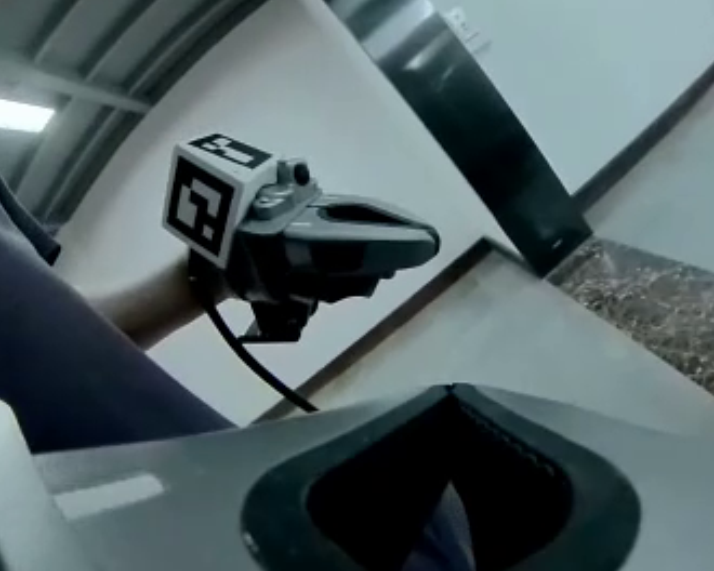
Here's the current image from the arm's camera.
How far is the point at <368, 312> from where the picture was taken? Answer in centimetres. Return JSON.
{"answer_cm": 268.7}
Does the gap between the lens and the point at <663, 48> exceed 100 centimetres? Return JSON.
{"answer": true}
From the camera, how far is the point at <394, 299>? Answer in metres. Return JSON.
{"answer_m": 2.631}
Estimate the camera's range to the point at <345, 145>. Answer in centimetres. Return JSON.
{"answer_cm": 235.5}
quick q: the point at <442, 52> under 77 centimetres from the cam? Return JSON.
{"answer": false}
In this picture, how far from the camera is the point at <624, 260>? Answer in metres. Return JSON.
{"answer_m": 1.210}
